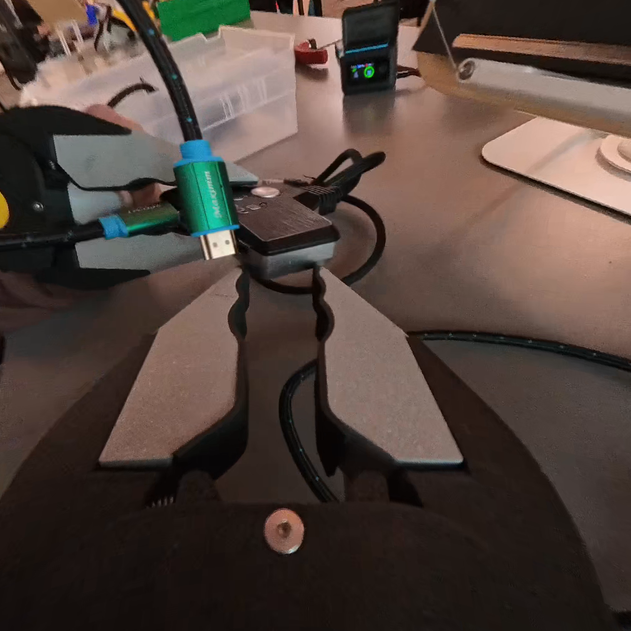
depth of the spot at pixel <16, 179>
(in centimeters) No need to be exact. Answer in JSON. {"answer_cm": 15}
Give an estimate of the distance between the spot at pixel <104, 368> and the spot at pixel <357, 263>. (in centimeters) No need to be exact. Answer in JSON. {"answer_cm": 21}
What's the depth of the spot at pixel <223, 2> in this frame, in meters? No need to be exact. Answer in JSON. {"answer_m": 0.95}
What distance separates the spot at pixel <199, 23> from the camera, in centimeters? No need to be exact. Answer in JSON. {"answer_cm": 96}
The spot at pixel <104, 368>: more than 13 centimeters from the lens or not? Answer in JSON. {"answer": true}
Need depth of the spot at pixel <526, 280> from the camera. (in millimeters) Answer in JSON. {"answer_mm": 237}
